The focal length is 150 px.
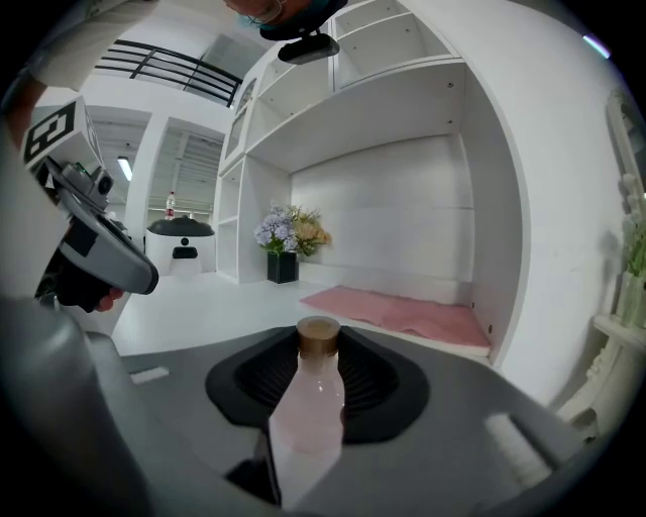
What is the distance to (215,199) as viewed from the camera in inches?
56.74

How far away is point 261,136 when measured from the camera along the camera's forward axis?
511 millimetres

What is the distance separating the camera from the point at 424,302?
1.099 ft

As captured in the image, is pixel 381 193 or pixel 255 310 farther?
pixel 381 193

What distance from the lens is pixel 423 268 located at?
1.221ft

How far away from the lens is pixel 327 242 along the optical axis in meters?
0.547

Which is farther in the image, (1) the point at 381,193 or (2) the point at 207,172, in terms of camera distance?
(2) the point at 207,172

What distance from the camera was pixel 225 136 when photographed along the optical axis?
140.2 centimetres

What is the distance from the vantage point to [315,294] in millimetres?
411

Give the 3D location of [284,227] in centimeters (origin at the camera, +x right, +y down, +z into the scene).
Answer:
(-12.0, -8.5, 46.1)

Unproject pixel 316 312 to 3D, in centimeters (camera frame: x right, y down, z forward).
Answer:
(-1.4, 12.4, 31.7)

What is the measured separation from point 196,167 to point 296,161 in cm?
321.9

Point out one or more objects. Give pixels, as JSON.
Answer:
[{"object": "small container", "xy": [306, 409]}]

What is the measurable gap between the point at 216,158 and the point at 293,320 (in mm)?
3193

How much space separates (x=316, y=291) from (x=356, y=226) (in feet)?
0.816

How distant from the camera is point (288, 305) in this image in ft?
1.169

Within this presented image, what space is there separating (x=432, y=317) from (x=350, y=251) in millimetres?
314

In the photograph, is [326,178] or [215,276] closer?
[326,178]
